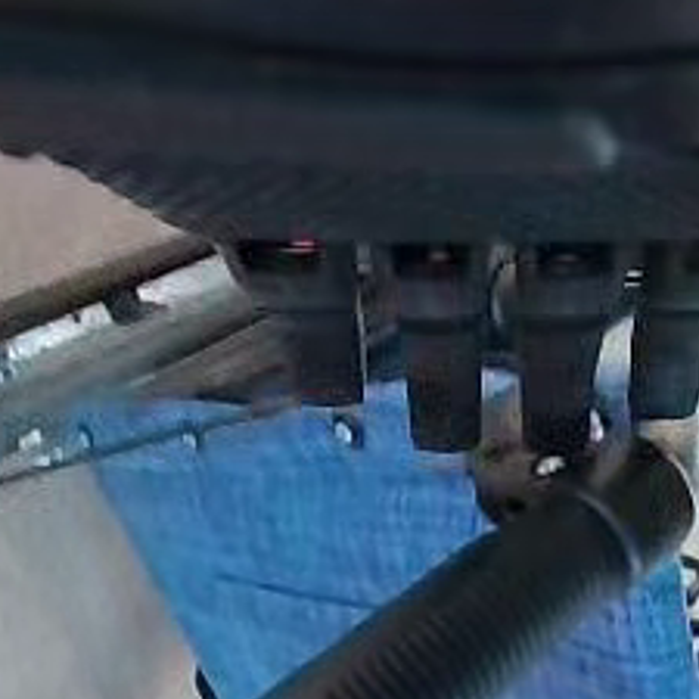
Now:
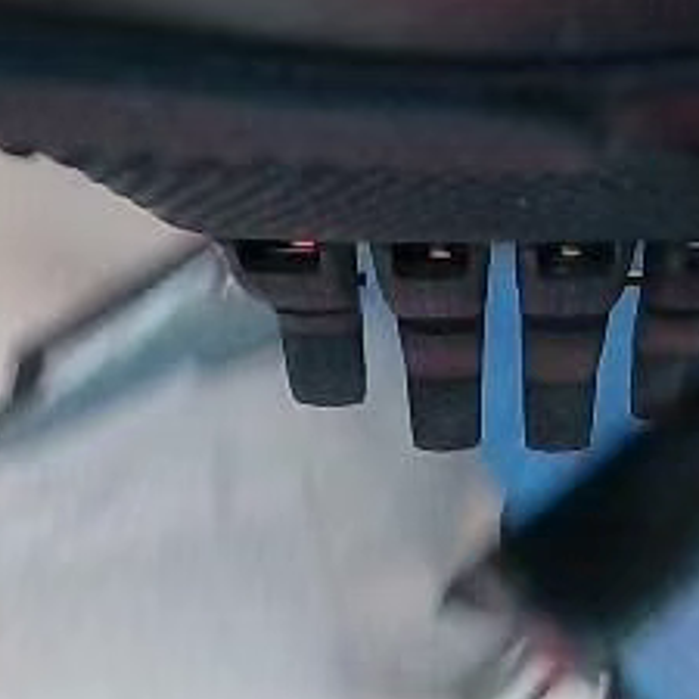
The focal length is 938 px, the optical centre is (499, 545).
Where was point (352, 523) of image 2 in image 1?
[21, 691]
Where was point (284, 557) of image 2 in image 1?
out of view
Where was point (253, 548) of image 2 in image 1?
out of view
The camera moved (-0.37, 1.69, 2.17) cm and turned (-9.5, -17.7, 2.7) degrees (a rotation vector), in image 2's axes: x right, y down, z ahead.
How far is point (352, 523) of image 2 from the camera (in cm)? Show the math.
Match in image 1: (21, 691)
Lens distortion: small
Corrected for the turn = (21, 691) rotated by (9.5, 17.7, -2.7) degrees = (352, 540)
Shift in y = 540 - 523 = 17 px
Pixels from centre = 540 - 545 = -5 px
Depth = (focal length × move down - pixels from centre × move ahead) / shift = (938 × 1.69 - (-5) × 2.17) / 17 = (1585.22 - (-10.85)) / 17 = 1596.07 / 17 = 93.9 cm
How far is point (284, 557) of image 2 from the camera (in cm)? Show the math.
Match in image 1: out of view, so can't triangulate
Estimated depth ≈ 89.8 cm
